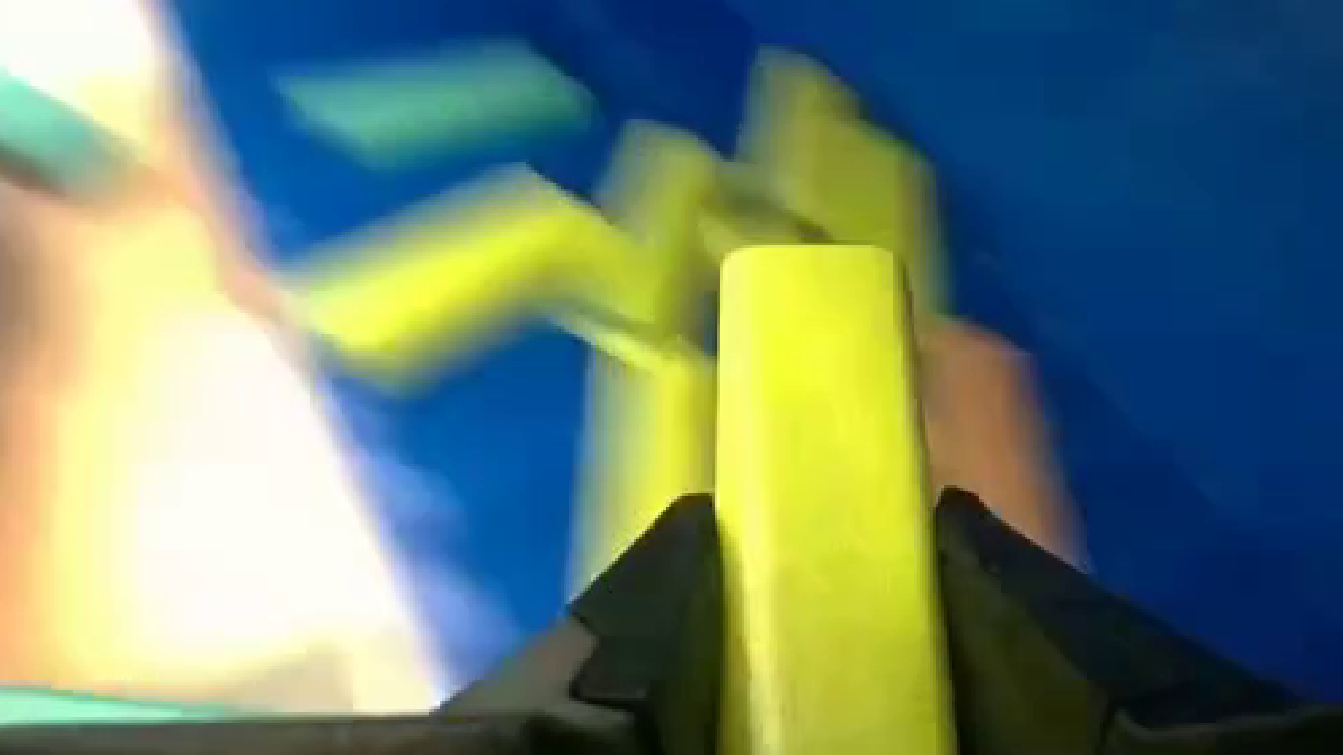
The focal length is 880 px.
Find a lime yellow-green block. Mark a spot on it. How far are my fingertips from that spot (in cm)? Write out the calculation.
Where the fingertips would meet: pixel (826, 540), depth ≈ 10.9 cm
Lime yellow-green block: pixel (834, 721), depth ≈ 8.4 cm
Forward = object depth − fingertip depth = 8.4 − 10.9 = -2.5 cm
Right of the fingertips ≈ -0.2 cm
Down from the fingertips ≈ 1.3 cm
Total distance = √(forward² + right² + down²) = √((-2.5)² + (-0.2)² + 1.3²) = 2.8 cm
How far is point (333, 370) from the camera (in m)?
0.215
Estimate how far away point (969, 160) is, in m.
0.278
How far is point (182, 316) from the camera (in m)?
0.235
